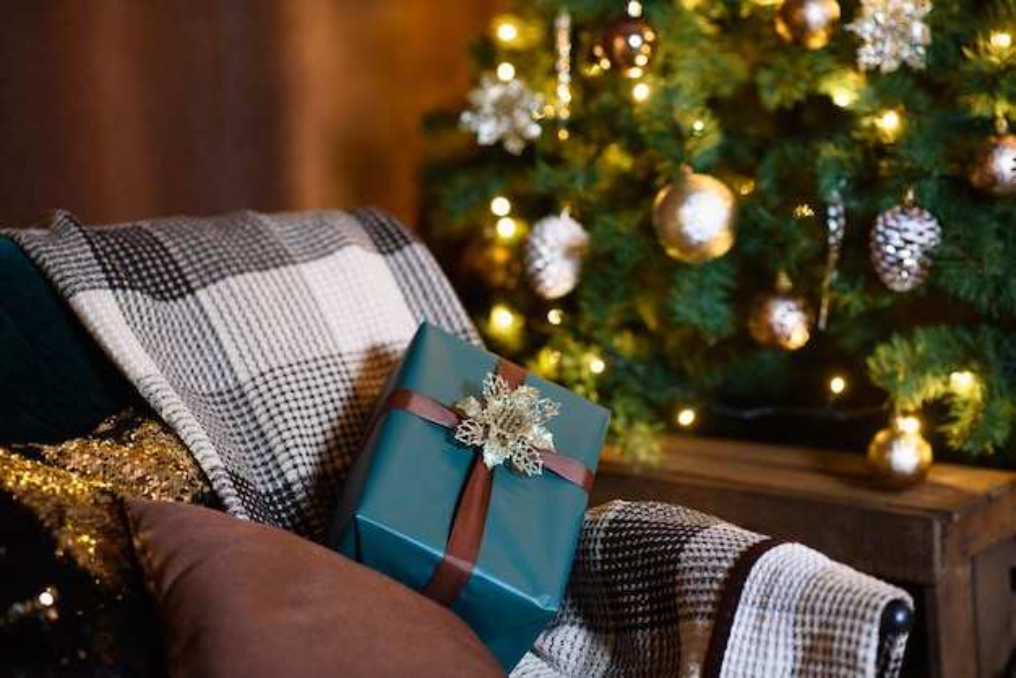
Would you mind estimating how wide the silver glitter flower ornament near x=508, y=425 is? Tell me briefly. Looks like 0.10 m.
The silver pinecone ornament near x=903, y=245 length? Tell me briefly. Looks like 0.12 m.
What width must the gripper clear to close on the silver pinecone ornament near x=903, y=245? Tell me briefly. About 0.08 m.
Where along the depth axis is the plaid blanket near x=254, y=338, counting from the camera? Tell me briefly. 1.80 m, roughly.
